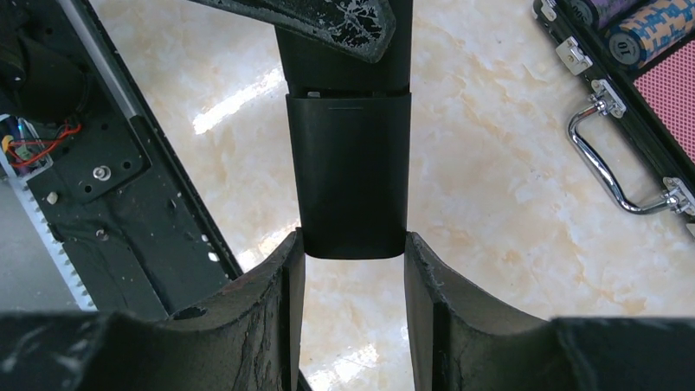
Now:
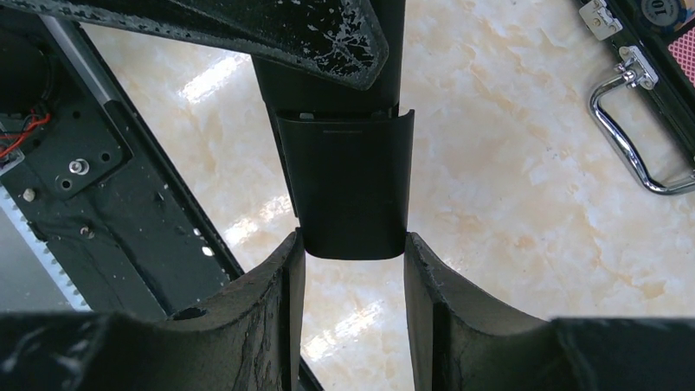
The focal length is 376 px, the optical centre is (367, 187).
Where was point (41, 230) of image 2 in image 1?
[60, 232]
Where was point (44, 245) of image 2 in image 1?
[60, 246]
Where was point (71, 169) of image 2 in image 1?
[94, 174]
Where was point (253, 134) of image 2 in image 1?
[263, 149]
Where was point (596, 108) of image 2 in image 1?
[574, 133]
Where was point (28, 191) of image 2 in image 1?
[52, 194]
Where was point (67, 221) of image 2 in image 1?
[84, 223]
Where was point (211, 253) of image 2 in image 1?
[216, 259]
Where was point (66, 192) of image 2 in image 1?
[87, 196]
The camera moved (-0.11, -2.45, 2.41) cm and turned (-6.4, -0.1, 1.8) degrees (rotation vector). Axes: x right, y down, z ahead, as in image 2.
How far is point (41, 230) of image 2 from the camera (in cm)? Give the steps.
Match in image 1: (60, 232)
Lens distortion: small
Corrected for the turn = (60, 232) rotated by (6.4, 0.1, -1.8) degrees = (65, 199)
Disparity in y = 199 - 230 = -31 px
Pixels from centre = 199 - 187 = 12 px
Depth = (focal length × move down - pixels from centre × move ahead) / disparity = (376 × (-2.45) - 12 × 2.41) / (-31) = (-921.2 - 28.92) / (-31) = -950.12 / (-31) = 30.6 cm
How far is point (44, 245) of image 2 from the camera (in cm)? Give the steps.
Match in image 1: (60, 246)
Lens distortion: small
Corrected for the turn = (60, 246) rotated by (6.4, 0.1, -1.8) degrees = (66, 213)
Disparity in y = 213 - 245 = -32 px
Pixels from centre = 213 - 187 = 26 px
Depth = (focal length × move down - pixels from centre × move ahead) / disparity = (376 × (-2.45) - 26 × 2.41) / (-32) = (-921.2 - 62.66) / (-32) = -983.86 / (-32) = 30.7 cm
